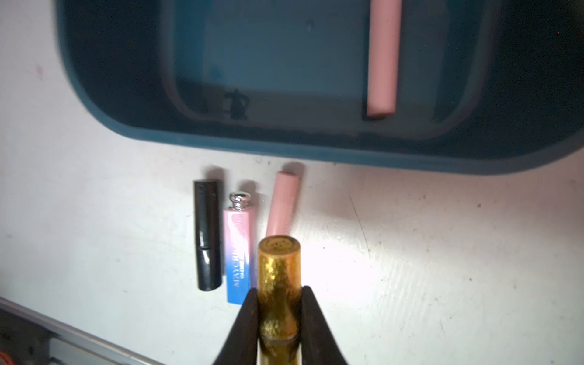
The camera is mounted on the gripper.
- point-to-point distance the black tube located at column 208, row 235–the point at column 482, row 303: 20.7cm
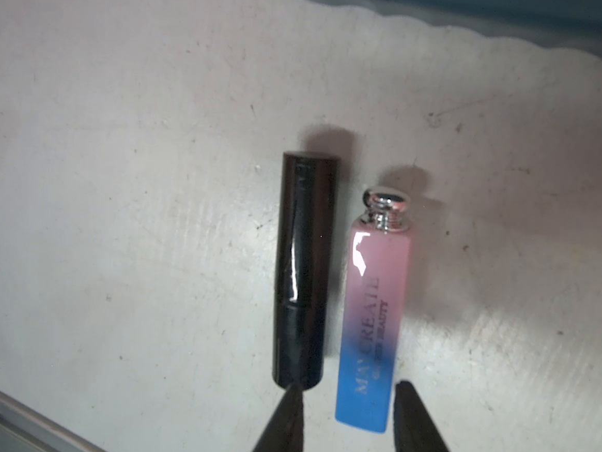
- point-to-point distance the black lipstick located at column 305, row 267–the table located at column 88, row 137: 11.7cm
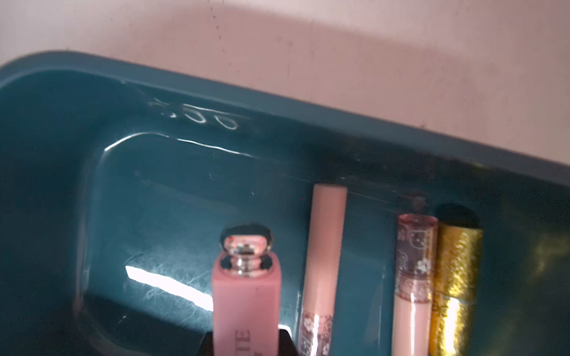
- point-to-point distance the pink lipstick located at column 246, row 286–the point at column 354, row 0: 14.5cm
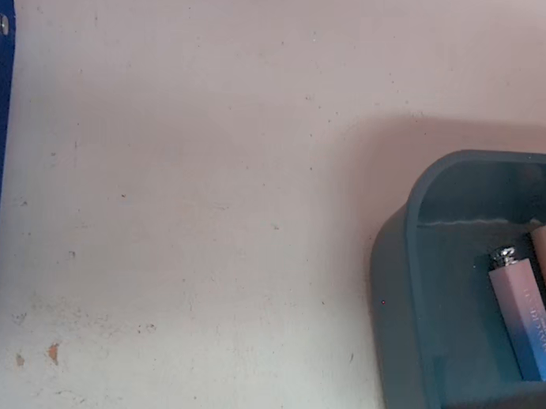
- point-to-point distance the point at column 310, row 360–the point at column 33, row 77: 18.0cm
